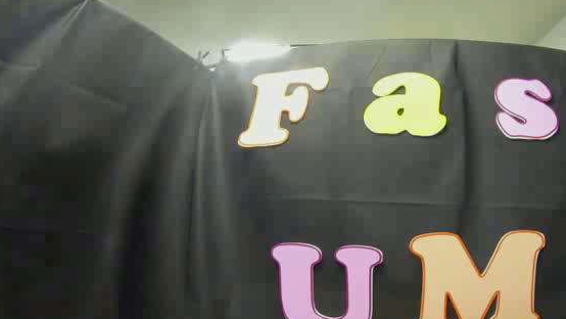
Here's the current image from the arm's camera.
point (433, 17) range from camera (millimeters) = 1132
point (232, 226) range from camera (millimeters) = 932
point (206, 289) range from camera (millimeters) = 867
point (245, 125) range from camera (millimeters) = 1026
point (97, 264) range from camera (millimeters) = 682
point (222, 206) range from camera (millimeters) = 969
